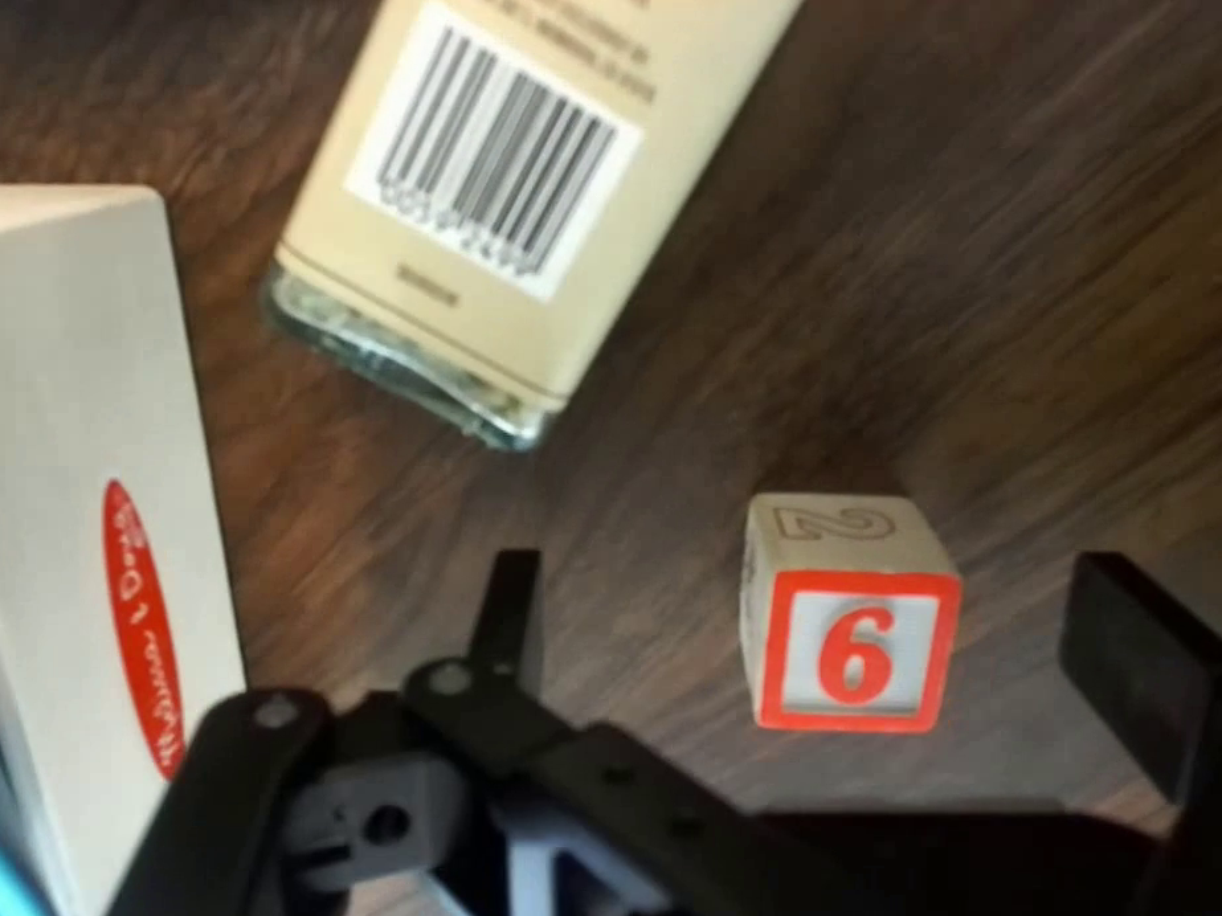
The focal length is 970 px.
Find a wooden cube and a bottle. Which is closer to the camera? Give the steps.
Wooden cube: pixel (858, 651), depth ≈ 15.5 cm
Bottle: pixel (505, 199), depth ≈ 11.7 cm
Depths: 11.7 < 15.5
Answer: bottle
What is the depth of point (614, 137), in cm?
11.4
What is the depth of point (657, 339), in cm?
16.8
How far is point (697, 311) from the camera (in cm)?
16.6
